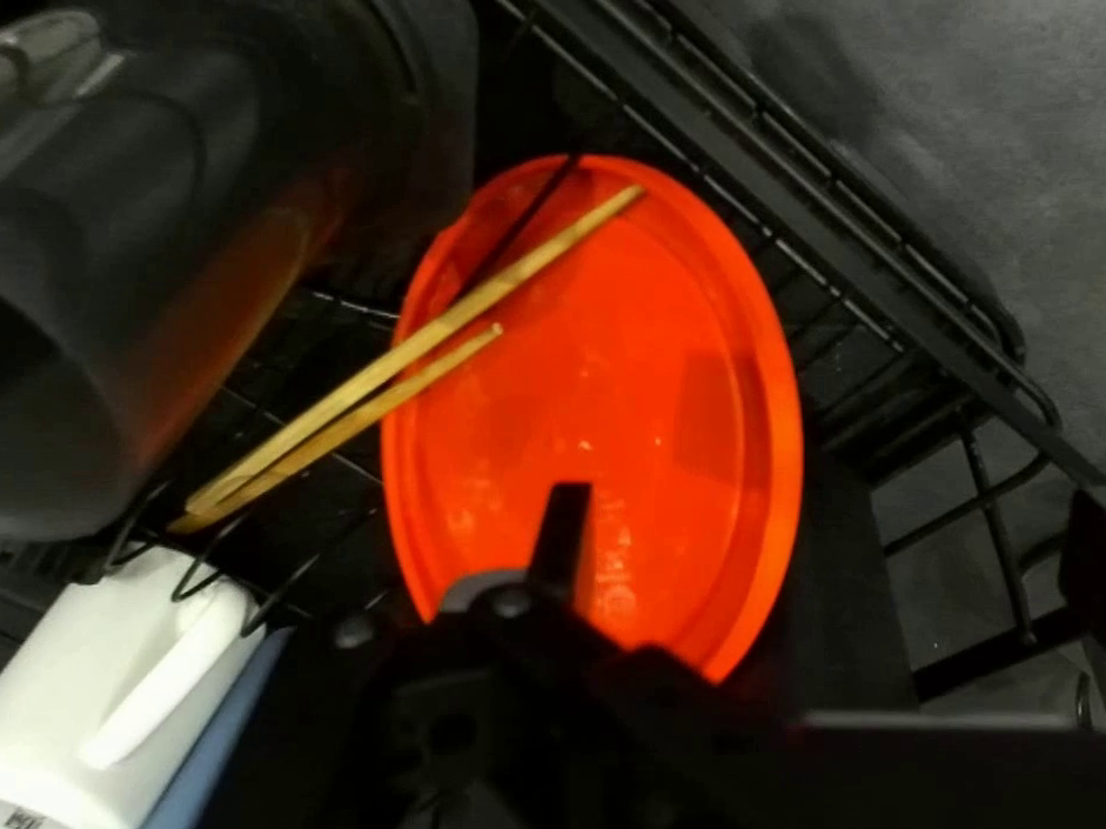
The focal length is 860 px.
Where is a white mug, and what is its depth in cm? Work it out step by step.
Location: (54, 766)
Opposite edges: (18, 652), (183, 758)
Span in the image = √((183 − 18)² + (758 − 652)²) = 196 px
True span ≈ 6.9 cm
Distance = focal length × true span ÷ span in the image = 860 × 6.9 ÷ 196 = 30.3 cm
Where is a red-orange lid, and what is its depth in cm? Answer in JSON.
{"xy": [629, 395], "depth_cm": 23.7}
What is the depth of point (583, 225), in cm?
22.7
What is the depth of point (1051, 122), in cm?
25.3
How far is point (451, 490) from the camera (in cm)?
26.9
